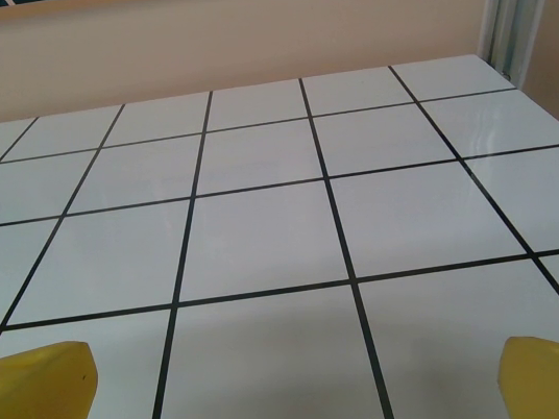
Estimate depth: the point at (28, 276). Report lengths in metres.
0.264 m or so.

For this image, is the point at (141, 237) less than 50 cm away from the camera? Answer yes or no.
Yes

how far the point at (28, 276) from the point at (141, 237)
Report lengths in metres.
approx 0.073 m

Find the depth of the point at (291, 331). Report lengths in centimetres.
Somewhere near 20.7 cm.

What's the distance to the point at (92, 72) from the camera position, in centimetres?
It's roughly 45.5 cm from the lens.

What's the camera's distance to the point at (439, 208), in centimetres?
The depth is 26.3 cm.

